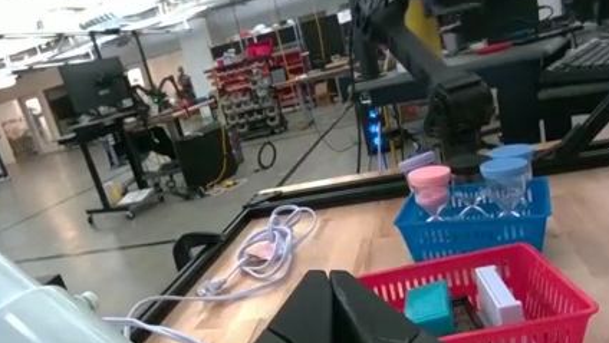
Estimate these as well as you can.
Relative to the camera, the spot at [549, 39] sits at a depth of 1098 mm.
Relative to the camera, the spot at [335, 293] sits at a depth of 90 mm.
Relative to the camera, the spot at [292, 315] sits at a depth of 79 mm.
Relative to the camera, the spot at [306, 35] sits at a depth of 4982 mm.
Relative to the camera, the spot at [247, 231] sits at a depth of 739 mm.
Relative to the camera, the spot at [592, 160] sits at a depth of 666 mm.
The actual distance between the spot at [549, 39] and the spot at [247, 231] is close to 841 mm.
